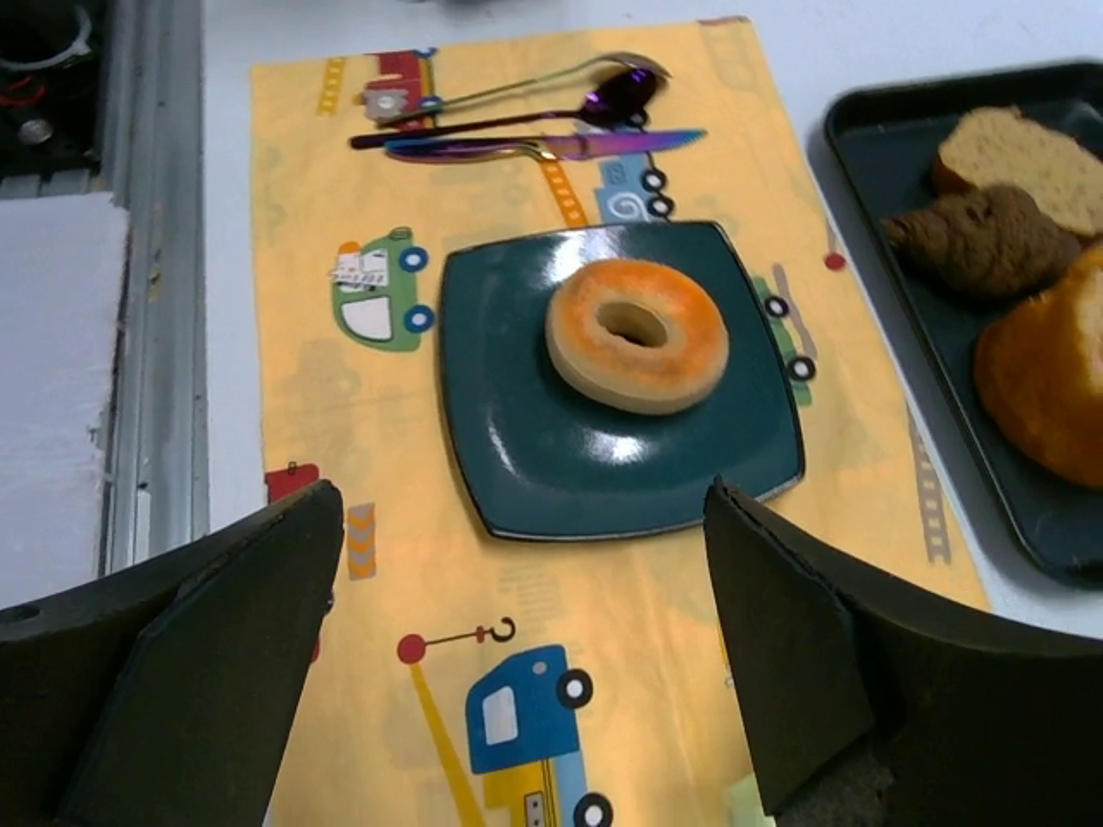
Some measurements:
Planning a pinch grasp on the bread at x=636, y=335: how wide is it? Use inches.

3.8 inches

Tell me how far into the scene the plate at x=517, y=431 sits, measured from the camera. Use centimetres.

35.4 centimetres

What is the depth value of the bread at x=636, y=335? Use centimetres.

36.4 centimetres

